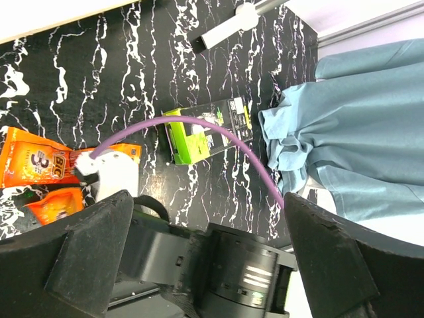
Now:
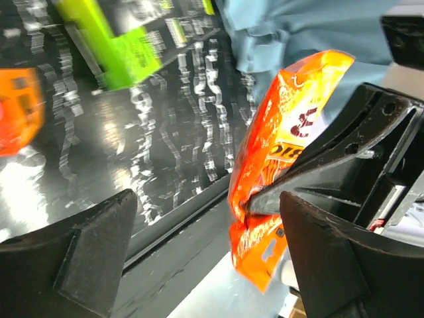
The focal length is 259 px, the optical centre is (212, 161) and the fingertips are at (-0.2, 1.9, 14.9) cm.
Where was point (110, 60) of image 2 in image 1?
[181, 147]
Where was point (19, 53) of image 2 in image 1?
[137, 137]
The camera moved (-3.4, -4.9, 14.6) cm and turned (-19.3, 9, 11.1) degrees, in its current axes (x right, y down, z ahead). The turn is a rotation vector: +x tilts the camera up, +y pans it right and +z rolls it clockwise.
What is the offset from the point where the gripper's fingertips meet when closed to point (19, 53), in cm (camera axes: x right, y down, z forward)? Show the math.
Same point in image 1: (137, 137)
Lens distortion: small
Corrected for the turn = (137, 137) rotated by (19.3, -9, -11.1) degrees = (68, 60)
Parallax in x = 68 − 19 = 49 px
Pixels from centre = 68 − 212 = -144 px
Depth = (focal length × move right − pixels from centre × move ahead) / parallax = (259 × (-3.4) − (-144) × 14.6) / 49 = (-880.6 − (-2102.4)) / 49 = 1221.8 / 49 = 24.9 cm
Right of the camera ≈ -18.8 cm
Down from the camera ≈ -10.5 cm
From the fingertips = (right, down, depth) − fingertips = (-18.8, -10.5, 24.9) − (-0.2, 1.9, 14.9) = (-18.6, -12.4, 10.0) cm
Is that point where the fingertips would close? no
